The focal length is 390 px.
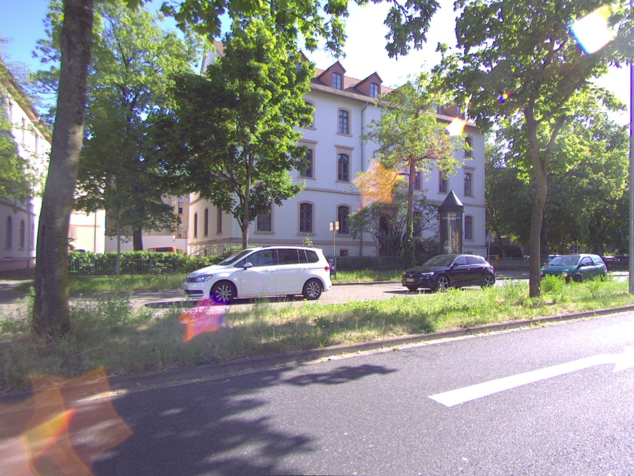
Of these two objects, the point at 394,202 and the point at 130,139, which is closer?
the point at 130,139

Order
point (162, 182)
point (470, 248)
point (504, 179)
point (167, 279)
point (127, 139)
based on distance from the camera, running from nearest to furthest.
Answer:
point (127, 139) < point (167, 279) < point (162, 182) < point (504, 179) < point (470, 248)

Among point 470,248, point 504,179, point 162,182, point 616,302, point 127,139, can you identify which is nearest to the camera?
point 616,302

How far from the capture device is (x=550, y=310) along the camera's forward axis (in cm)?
847

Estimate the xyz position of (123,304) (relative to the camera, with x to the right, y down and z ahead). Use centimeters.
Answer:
(-287, 95, 570)

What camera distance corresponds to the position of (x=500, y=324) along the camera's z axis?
7238mm

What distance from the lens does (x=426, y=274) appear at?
14510 millimetres

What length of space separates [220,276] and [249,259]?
0.92 m

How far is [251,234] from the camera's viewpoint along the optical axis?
28108mm

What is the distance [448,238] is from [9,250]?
31115 mm

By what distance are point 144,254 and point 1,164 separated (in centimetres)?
774

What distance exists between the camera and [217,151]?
18770 millimetres

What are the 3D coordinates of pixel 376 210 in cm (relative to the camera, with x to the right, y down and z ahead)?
(477, -214, 3143)

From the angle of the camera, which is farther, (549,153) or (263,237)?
(263,237)

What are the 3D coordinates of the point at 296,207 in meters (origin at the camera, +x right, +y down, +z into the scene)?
(-1.62, -2.25, 29.91)

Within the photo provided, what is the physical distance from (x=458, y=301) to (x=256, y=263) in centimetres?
545

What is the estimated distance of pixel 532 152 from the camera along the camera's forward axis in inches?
379

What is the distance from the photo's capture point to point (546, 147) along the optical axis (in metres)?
9.78

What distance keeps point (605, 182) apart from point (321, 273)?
32.7 meters

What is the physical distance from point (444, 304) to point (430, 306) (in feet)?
1.43

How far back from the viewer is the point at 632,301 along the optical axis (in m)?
10.4

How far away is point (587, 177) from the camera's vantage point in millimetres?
34464

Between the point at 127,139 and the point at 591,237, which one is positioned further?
the point at 591,237
